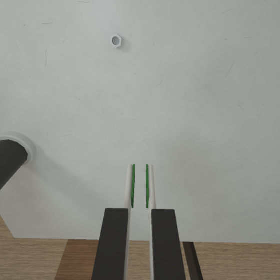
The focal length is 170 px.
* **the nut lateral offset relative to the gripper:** 2.0 inches left
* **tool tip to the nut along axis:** 8.7 inches
